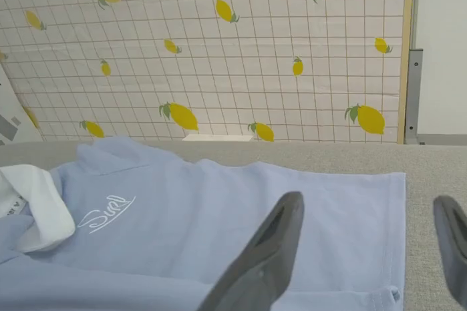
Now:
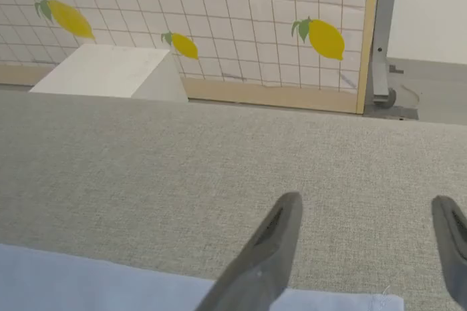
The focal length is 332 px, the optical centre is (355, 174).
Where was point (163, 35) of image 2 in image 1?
[249, 125]
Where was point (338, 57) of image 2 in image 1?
[380, 132]
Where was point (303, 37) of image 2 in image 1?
[353, 119]
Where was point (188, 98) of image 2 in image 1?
hidden
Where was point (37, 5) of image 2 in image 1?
[161, 107]
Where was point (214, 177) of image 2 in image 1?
[326, 165]
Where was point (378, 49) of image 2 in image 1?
[410, 127]
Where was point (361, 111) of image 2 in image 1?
hidden
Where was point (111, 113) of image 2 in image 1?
[255, 143]
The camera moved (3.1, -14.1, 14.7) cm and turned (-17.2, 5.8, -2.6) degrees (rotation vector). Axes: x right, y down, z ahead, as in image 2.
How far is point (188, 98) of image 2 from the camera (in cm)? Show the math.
Match in image 1: hidden, so can't triangulate
Depth by eye ~ 89.4 cm
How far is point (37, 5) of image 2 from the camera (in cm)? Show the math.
Match in image 1: (161, 107)
Lens distortion: too large to triangulate
Depth by eye ~ 71.4 cm
